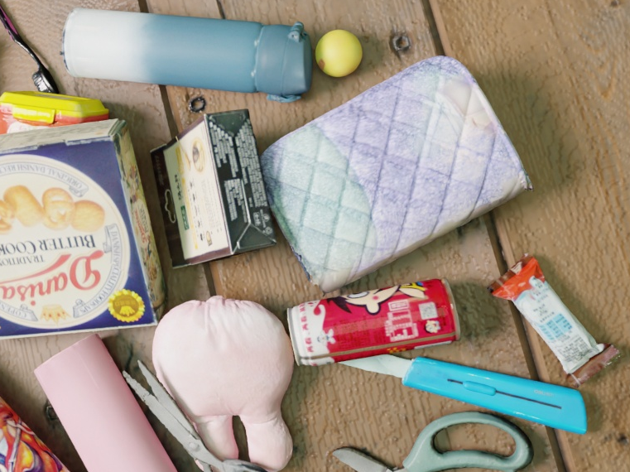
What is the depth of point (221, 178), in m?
0.621
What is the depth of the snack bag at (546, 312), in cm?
61.4
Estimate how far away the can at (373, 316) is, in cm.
62.8
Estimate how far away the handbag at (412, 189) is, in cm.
62.8
